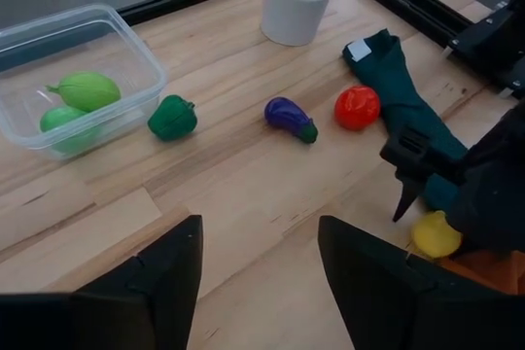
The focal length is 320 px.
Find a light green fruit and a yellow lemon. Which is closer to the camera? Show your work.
Light green fruit: at (87, 90), depth ≈ 35.1 cm
Yellow lemon: at (437, 238), depth ≈ 31.6 cm
Compare the depths: 31.6 < 35.1
Closer to the camera: yellow lemon
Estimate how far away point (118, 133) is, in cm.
38.1
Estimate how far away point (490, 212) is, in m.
0.223
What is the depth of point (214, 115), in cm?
41.1
